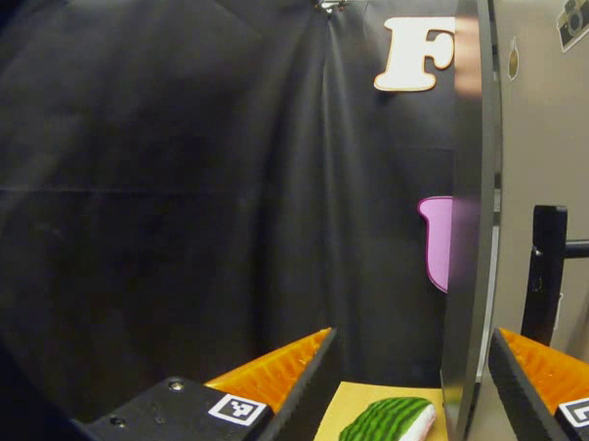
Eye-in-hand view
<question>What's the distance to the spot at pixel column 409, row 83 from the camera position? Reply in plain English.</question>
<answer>The spot at pixel column 409, row 83 lies at roughly 0.695 metres from the camera.</answer>
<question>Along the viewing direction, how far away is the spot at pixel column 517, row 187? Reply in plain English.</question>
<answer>The spot at pixel column 517, row 187 sits 0.221 metres from the camera.</answer>
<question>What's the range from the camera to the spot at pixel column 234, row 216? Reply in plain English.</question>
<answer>As far as I can tell, the spot at pixel column 234, row 216 is 0.572 metres from the camera.</answer>
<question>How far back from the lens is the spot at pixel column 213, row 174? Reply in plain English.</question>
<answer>The range from the camera to the spot at pixel column 213, row 174 is 0.511 metres.</answer>
